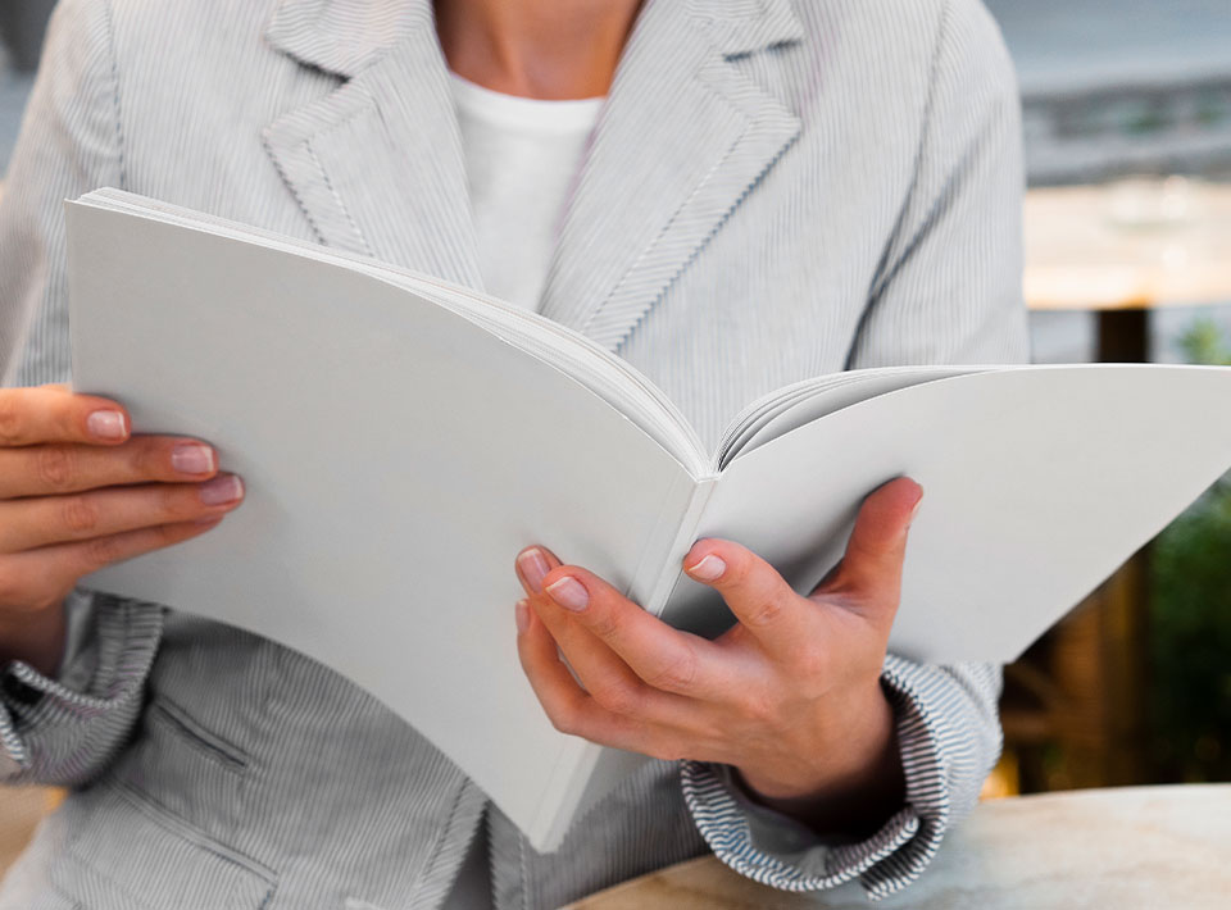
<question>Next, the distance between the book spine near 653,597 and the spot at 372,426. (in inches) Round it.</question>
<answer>roughly 5 inches</answer>
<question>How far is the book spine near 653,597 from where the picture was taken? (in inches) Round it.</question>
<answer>About 30 inches from the camera.</answer>
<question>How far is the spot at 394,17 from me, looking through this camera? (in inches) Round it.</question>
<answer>Estimated at 40 inches.</answer>
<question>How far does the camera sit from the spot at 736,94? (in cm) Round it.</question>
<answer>About 102 centimetres from the camera.</answer>
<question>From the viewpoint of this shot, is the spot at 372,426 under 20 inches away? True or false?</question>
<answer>false</answer>
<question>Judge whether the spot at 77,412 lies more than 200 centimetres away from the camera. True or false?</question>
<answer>false</answer>
